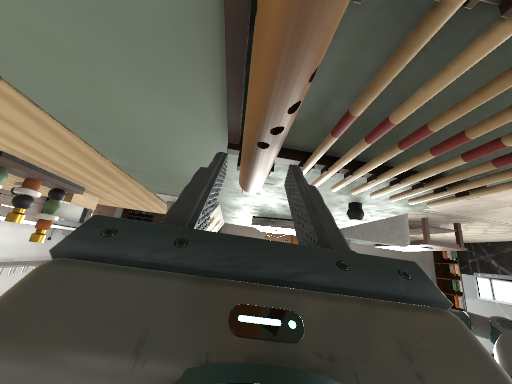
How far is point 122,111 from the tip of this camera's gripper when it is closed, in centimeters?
17.9

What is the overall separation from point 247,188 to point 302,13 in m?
0.22

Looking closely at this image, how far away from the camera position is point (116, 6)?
134 mm

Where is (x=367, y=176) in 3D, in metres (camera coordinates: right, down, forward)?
(0.156, -0.022, 0.286)

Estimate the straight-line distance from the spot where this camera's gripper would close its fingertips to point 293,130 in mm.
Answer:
69

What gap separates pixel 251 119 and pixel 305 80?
0.05m

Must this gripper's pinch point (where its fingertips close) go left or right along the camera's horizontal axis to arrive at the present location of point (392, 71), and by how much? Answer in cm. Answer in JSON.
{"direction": "right", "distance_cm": 8.1}

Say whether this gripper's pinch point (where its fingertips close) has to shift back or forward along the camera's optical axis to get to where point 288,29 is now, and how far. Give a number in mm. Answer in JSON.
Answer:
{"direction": "back", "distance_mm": 124}

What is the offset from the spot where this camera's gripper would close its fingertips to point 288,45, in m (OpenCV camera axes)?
(0.013, -0.041, -0.118)

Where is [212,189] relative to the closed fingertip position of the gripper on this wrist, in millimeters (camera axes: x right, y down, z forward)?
(-29, 21, -73)

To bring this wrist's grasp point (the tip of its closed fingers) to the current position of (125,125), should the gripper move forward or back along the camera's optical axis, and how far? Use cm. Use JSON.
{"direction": "forward", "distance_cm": 6.5}

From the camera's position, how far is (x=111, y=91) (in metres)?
0.21

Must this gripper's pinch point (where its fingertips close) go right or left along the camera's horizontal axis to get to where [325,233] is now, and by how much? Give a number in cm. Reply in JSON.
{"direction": "right", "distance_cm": 3.6}

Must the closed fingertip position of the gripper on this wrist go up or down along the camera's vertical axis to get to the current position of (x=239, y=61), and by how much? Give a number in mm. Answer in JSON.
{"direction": "up", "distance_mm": 73}

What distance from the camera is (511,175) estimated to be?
219 mm

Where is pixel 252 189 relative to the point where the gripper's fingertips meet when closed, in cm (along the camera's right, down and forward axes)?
(-0.6, 1.9, 8.0)

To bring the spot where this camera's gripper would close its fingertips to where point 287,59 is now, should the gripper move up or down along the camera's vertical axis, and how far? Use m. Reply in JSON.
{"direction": "up", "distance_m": 0.039}

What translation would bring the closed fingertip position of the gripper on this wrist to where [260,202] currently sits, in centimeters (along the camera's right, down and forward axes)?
(1.1, 5.1, 35.5)

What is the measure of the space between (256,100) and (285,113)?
0.02 metres

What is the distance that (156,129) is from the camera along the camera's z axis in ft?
0.89
